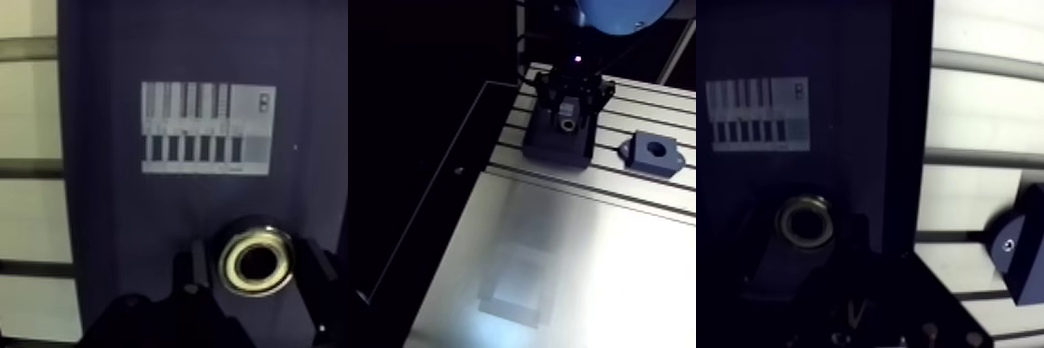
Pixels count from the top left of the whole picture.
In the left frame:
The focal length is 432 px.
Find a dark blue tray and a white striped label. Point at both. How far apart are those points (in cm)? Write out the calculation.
Dark blue tray: at (111, 168), depth ≈ 16.4 cm
White striped label: at (208, 128), depth ≈ 15.9 cm
Gap across the image ≈ 4.0 cm
Depth gap = 16.4 - 15.9 = 0.5 cm
Total distance = √(gap across the image² + depth gap²) = √(4.0² + 0.5²) = 4.0 cm
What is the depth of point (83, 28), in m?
0.133
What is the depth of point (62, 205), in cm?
17.8
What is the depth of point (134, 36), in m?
0.143
